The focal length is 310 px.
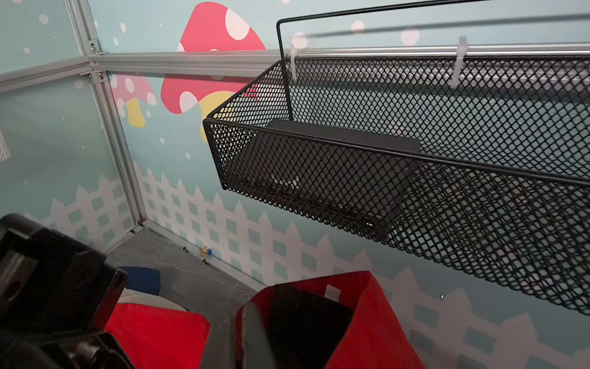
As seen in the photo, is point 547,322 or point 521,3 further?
point 547,322

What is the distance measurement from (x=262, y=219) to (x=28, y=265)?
0.496 metres

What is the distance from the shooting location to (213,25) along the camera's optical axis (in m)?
0.449

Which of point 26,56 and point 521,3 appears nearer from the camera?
point 521,3

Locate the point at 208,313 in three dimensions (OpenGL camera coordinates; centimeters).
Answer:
(-17.1, -23.1, -58.8)

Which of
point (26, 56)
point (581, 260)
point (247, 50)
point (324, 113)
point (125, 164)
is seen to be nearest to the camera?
point (581, 260)

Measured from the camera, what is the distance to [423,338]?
51.6cm

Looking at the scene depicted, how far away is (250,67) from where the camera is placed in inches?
16.15

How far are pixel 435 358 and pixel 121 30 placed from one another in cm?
77.2

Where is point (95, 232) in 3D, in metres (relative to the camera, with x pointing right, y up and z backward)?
(-0.528, -0.120, -0.739)

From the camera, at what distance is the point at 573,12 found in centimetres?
28.4

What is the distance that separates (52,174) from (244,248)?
46.8 centimetres

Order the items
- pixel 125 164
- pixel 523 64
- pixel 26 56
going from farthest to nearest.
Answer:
1. pixel 125 164
2. pixel 26 56
3. pixel 523 64

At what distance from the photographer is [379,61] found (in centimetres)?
32.6

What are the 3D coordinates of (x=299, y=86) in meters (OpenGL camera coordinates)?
(0.003, 0.117, -0.389)

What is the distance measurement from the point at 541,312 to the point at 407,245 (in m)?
0.269

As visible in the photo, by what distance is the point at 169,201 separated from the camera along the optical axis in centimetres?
73.7

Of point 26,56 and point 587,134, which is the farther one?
point 26,56

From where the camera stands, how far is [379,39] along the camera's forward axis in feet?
1.172

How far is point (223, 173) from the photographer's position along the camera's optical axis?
0.309m

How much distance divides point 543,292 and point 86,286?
0.813 ft

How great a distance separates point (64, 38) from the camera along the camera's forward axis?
56.0cm

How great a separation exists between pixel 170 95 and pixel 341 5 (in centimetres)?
36.9
